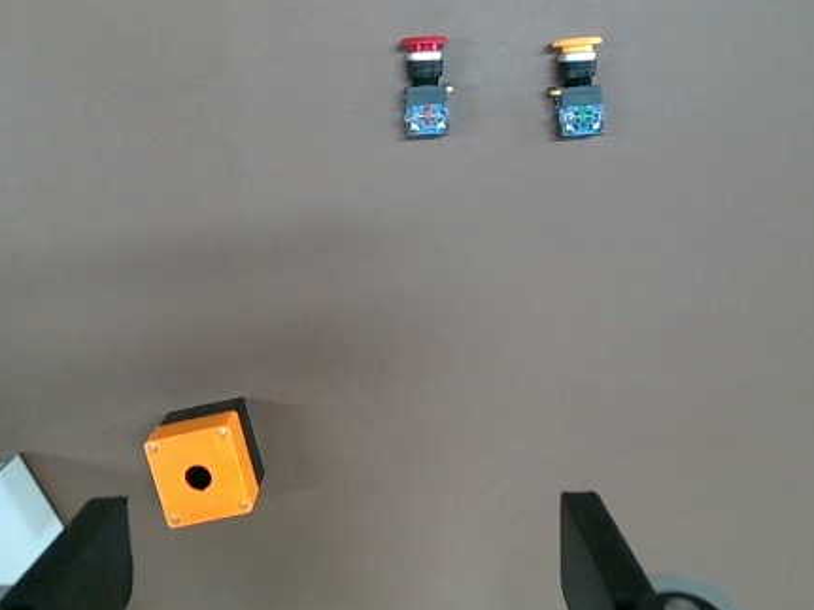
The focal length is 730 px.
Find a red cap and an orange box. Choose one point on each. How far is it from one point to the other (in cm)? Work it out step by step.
Red cap: at (416, 44), depth ≈ 56.8 cm
Orange box: at (203, 454), depth ≈ 58.7 cm
Difference in the image plane ≈ 36.7 cm
Depth difference = 58.7 − 56.8 = 1.9 cm
Distance = √(difference in the image plane² + depth difference²) = √(36.7² + 1.9²) = 36.7 cm
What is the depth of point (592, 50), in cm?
56.5
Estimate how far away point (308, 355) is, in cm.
63.7
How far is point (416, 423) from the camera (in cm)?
64.6
